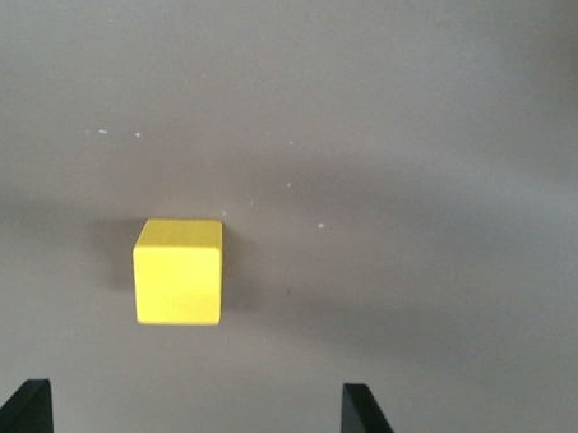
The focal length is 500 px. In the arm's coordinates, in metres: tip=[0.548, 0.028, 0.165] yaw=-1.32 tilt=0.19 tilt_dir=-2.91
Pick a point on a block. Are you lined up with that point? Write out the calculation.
Block: at (179, 272)
Spot straight below the gripper: (213, 255)
Offset right in the image ≈ -0.020 m
Offset up in the image ≈ -0.010 m
Image right, in the arm's axes = (cos(yaw), sin(yaw)) = (cos(-1.32), sin(-1.32)) = (0.248, -0.969)
Image up, in the arm's axes = (-sin(yaw), cos(yaw)) = (0.969, 0.248)
Move = offset right * image right + offset up * image up = -0.020 * (0.248, -0.969) + (-0.010) * (0.969, 0.248) = (-0.015, 0.017) m
Target = tip + move = (0.548, 0.028) + (-0.015, 0.017) = (0.533, 0.045) m
Distance to move = sqrt((-0.015)^2 + 0.017^2) = 0.023 m
Lined up (within 0.02 m)? 0.023 >= 0.02, so no
